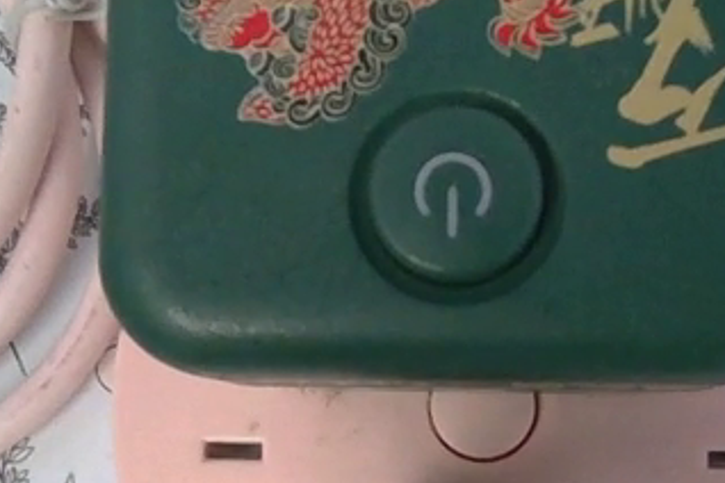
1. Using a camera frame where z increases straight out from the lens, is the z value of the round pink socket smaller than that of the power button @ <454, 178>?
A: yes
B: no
B: no
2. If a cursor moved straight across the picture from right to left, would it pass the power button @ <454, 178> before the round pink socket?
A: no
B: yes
A: no
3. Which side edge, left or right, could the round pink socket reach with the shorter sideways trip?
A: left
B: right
B: right
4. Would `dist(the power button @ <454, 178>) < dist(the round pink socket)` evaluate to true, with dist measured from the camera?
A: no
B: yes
B: yes
